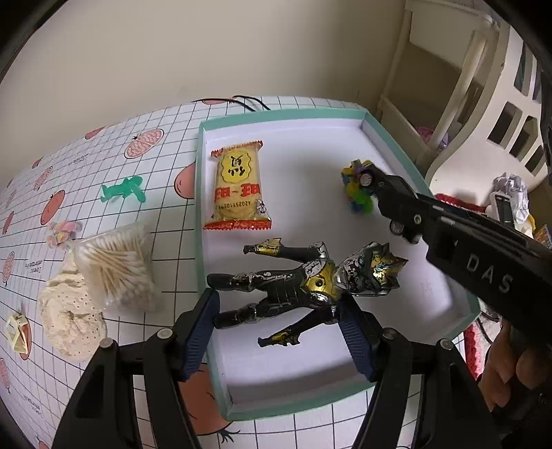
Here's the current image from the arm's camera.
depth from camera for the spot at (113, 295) 12.1 cm
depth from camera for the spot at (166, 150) 24.3 cm
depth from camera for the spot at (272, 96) 31.6 cm
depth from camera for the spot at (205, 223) 17.0 cm
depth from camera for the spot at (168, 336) 7.0 cm
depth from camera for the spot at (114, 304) 11.9 cm
